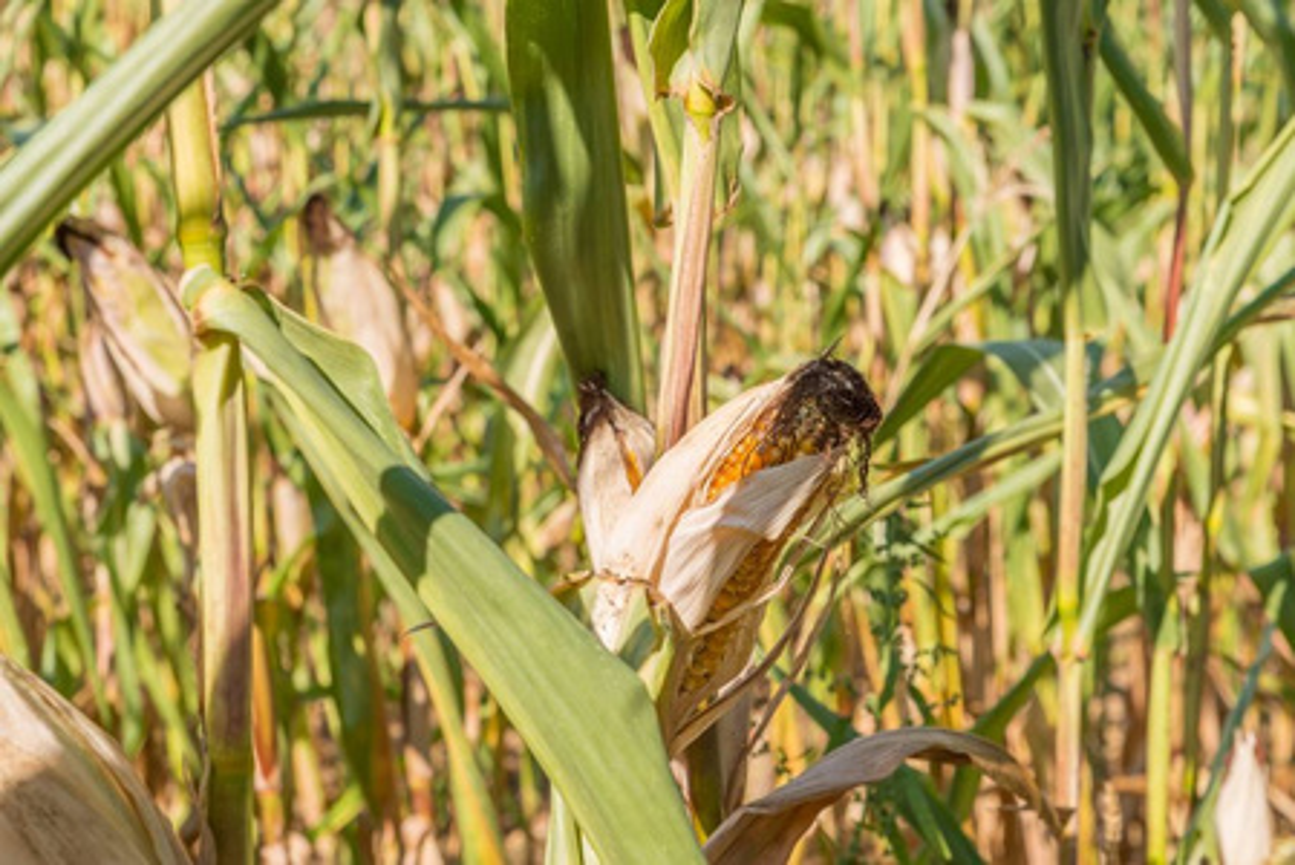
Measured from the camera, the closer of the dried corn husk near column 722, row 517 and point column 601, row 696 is point column 601, row 696.
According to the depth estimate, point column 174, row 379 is 1.73 m from the camera.
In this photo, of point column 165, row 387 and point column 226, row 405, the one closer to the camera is point column 226, row 405.
